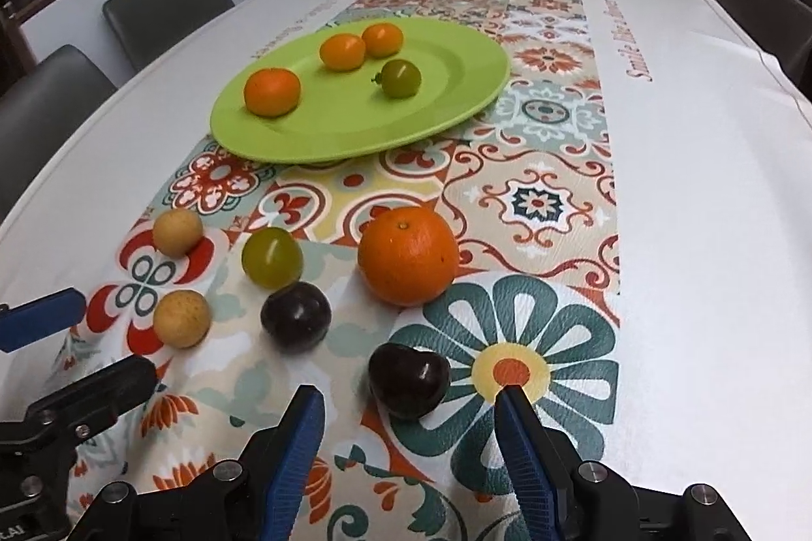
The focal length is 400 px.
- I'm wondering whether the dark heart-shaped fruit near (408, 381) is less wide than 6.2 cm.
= yes
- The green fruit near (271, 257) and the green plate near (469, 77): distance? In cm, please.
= 18.1
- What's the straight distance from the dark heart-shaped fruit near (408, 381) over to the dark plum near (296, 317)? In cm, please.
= 5.0
